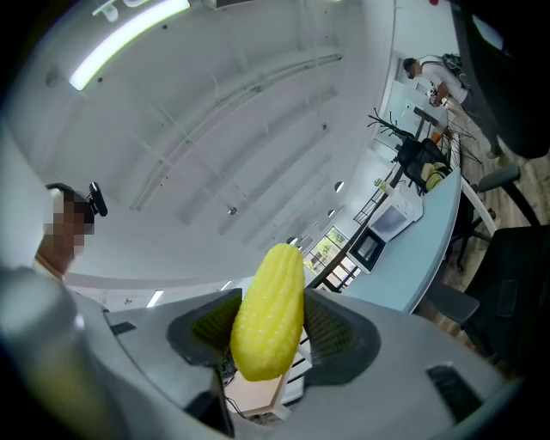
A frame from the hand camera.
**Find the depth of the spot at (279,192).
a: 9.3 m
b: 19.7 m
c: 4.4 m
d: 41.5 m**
c

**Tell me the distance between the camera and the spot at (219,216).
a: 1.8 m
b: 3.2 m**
b

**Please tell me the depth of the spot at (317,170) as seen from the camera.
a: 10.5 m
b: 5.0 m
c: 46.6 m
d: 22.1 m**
b

